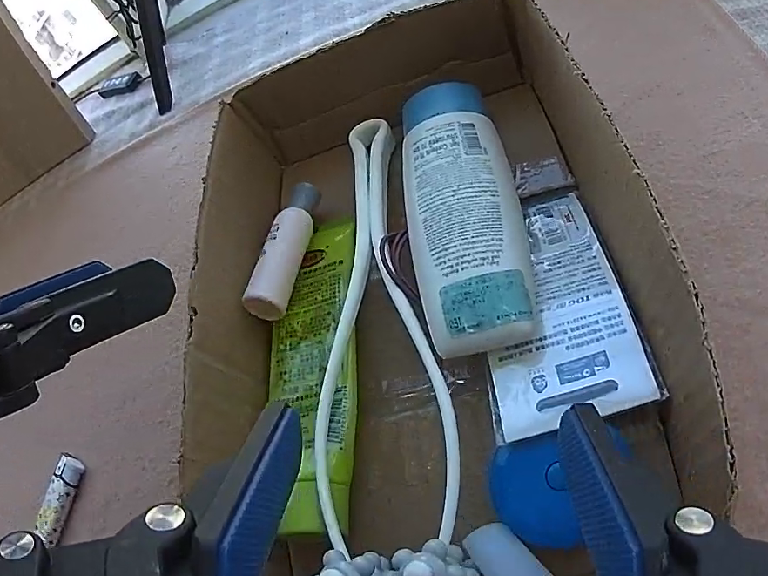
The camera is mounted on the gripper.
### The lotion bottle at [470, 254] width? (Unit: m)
roughly 0.045 metres

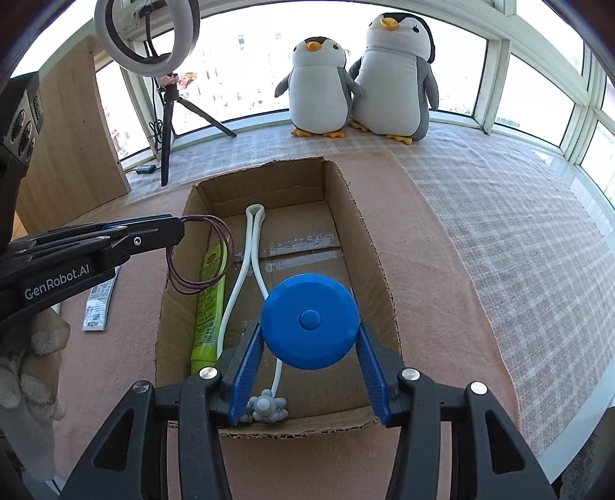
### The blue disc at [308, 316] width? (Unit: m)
roughly 0.049 metres

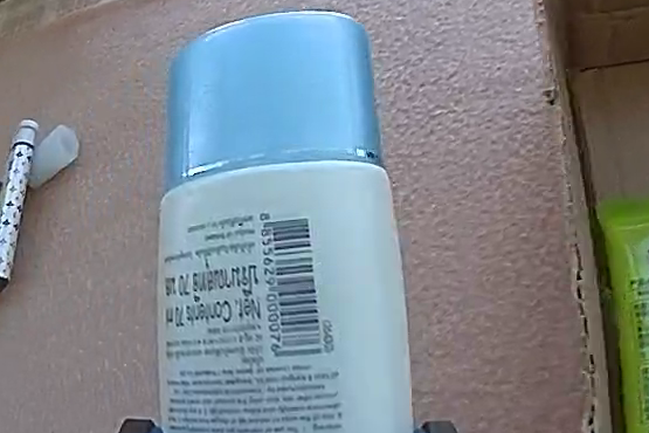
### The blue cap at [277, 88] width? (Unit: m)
roughly 0.038 metres

